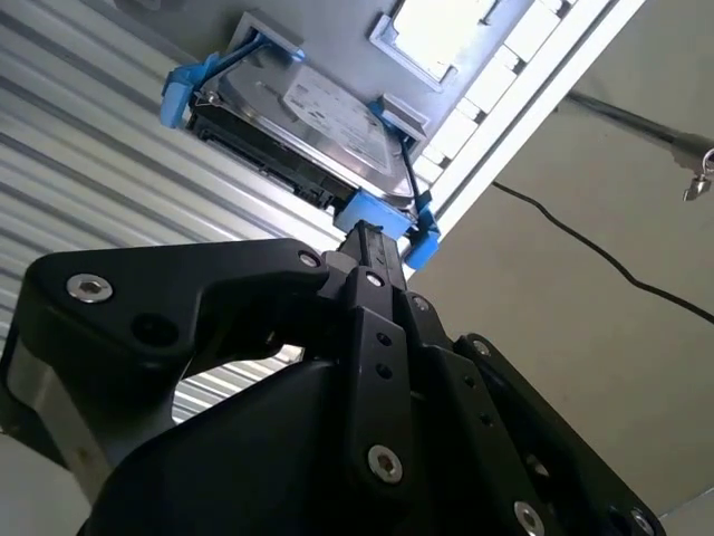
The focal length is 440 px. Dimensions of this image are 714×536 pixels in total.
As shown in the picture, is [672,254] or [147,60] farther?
[672,254]

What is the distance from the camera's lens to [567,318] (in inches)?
57.76

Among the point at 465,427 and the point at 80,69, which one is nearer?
the point at 465,427

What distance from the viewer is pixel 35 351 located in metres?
0.069

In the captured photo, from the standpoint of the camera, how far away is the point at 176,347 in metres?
0.070

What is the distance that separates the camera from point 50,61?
29.5 cm

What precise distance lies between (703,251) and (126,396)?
1.675 metres

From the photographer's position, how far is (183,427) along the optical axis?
65 mm

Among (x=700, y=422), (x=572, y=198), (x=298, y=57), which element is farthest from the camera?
(x=700, y=422)

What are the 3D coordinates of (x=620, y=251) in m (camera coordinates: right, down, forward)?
(0.800, -0.042, 1.319)

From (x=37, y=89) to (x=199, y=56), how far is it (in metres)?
0.120

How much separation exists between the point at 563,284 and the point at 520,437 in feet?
4.680

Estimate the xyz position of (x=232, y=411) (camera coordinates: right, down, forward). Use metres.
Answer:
(-0.020, 0.023, 0.071)

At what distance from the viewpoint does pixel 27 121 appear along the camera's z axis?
0.317m

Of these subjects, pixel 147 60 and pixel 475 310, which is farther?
pixel 475 310

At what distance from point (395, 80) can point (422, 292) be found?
1.114 metres

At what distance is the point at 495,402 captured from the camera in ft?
0.342

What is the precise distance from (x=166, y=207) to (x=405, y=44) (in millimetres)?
218

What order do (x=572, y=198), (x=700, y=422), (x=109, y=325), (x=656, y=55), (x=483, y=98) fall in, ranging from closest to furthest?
(x=109, y=325) < (x=483, y=98) < (x=656, y=55) < (x=572, y=198) < (x=700, y=422)

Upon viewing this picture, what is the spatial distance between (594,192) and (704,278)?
0.554 meters

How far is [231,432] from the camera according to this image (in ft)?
0.219

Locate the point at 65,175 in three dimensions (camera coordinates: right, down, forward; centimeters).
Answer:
(-22.4, -6.9, 33.8)

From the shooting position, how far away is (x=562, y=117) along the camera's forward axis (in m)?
1.087
